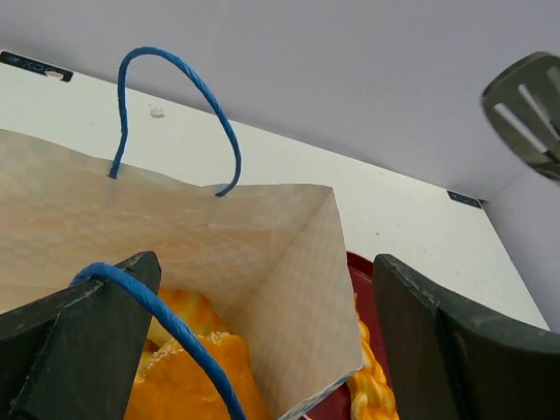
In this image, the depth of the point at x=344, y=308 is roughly 10.7 inches.
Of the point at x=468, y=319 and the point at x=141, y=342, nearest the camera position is the point at x=468, y=319.
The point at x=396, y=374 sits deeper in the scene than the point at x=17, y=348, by 2.0 inches.
